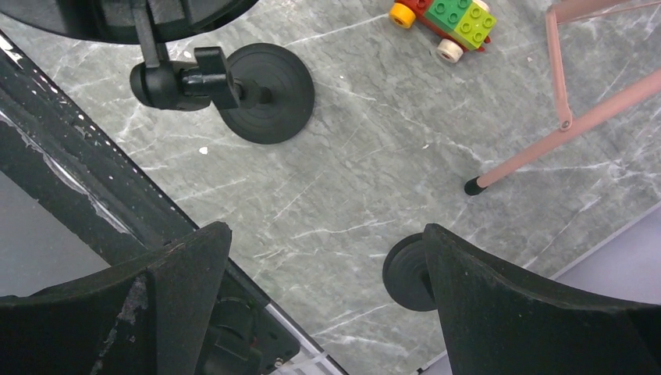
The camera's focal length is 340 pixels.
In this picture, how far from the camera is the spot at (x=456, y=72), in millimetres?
386 mm.

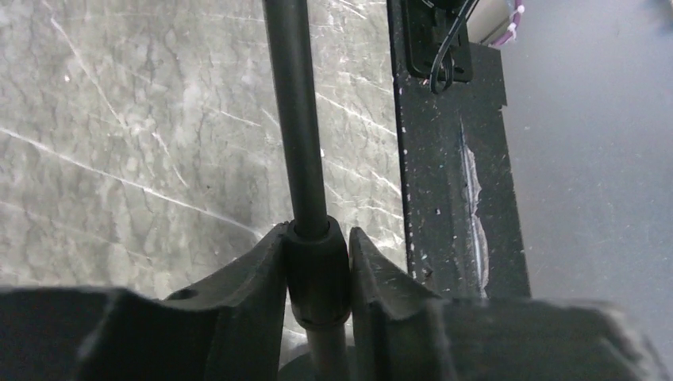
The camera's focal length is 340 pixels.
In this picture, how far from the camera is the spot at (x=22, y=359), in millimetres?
30 mm.

